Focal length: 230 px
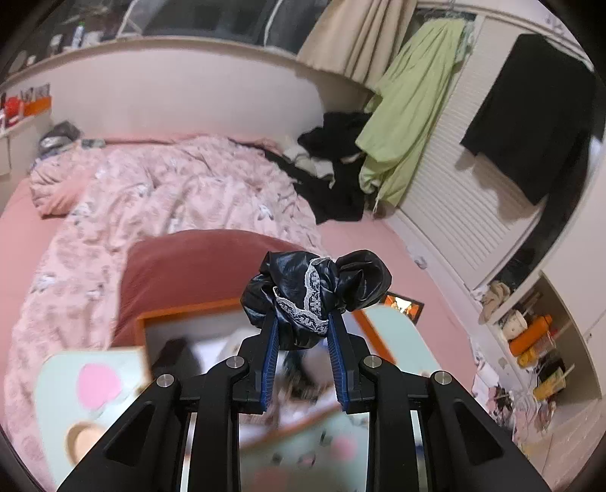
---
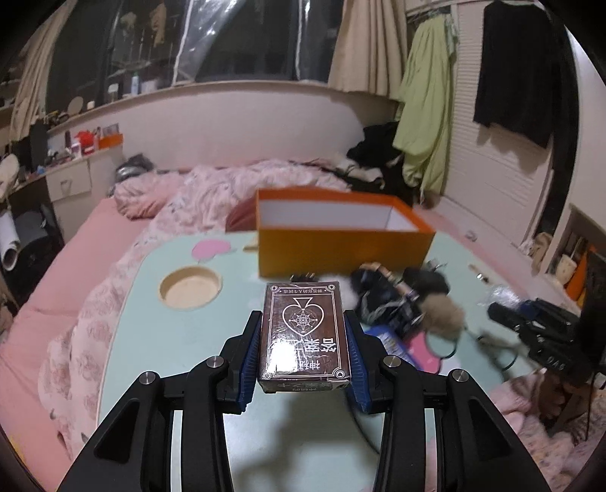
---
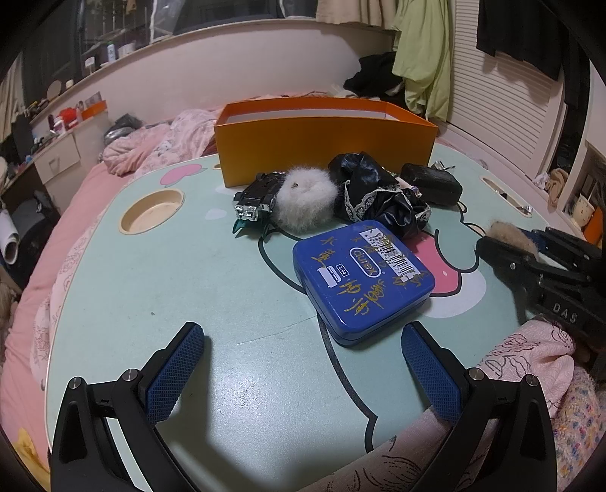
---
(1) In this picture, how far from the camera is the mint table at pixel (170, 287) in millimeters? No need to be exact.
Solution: Roughly 137 millimetres from the viewpoint.
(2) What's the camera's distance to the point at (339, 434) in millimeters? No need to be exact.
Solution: 83 millimetres.
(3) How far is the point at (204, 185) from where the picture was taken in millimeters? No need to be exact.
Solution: 228 millimetres or so.
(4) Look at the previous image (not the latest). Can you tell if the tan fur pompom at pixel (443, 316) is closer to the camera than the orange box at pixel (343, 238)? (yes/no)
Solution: yes
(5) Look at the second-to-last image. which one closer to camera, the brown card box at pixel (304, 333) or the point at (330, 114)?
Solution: The brown card box at pixel (304, 333) sits closer.
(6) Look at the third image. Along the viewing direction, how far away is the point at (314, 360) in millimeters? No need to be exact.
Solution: It's roughly 109 millimetres from the lens.
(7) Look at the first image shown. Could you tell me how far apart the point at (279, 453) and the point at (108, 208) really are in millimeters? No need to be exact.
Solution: I'd say 613 millimetres.
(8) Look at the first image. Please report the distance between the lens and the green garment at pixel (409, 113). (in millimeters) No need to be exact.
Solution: Approximately 762 millimetres.
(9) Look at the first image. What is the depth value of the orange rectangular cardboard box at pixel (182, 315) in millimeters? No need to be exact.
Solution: The camera is 196 millimetres from the orange rectangular cardboard box at pixel (182, 315).
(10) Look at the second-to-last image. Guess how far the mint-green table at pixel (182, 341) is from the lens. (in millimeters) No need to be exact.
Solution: Somewhere near 189 millimetres.
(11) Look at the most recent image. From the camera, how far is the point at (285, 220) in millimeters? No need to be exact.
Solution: I'd estimate 162 millimetres.
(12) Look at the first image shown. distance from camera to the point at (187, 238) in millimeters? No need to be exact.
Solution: Roughly 308 millimetres from the viewpoint.
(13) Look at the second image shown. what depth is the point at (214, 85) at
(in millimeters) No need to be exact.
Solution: That's 1000 millimetres.
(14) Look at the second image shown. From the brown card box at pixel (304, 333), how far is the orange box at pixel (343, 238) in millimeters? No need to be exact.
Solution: About 176 millimetres.
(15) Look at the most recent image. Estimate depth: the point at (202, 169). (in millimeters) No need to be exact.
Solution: Approximately 258 millimetres.
